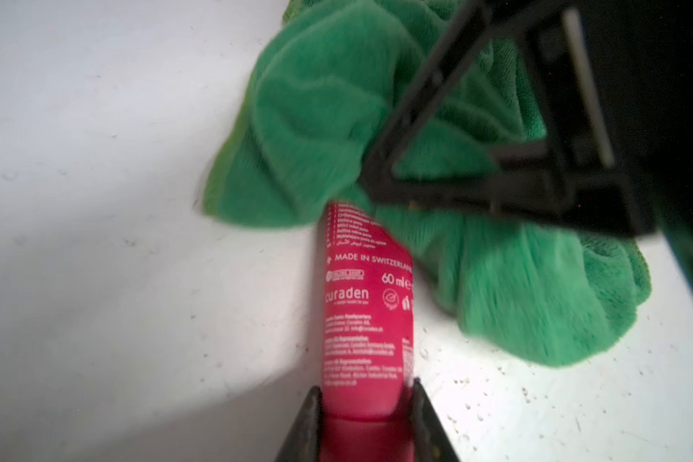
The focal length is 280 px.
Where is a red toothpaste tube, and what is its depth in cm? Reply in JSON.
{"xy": [366, 458], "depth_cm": 7.8}
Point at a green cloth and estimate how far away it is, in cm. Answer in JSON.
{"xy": [542, 290], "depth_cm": 9.1}
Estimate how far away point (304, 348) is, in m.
0.103
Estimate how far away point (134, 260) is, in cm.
9.8
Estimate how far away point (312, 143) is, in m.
0.090
